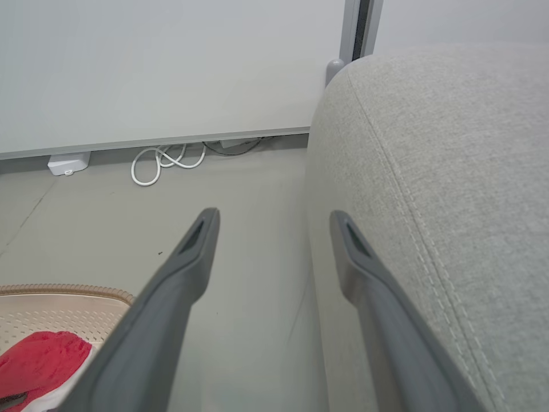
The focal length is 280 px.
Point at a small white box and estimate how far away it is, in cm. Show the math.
Position in the image: (67, 164)
Edge pixels: (48, 166), (88, 162)
Apparent span = sqrt((88 - 48)^2 + (166 - 162)^2) = 40 px
Real span ≈ 10.2 cm
Depth = focal length * real span / apparent span = 280 * 10.2 / 40 = 71.4 cm
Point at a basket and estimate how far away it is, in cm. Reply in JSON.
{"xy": [39, 289], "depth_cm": 34.1}
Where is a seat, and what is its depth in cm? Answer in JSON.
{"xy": [484, 201], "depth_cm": 15.5}
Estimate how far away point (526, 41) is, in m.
0.58
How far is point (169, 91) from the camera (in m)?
0.63
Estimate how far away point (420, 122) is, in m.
0.22
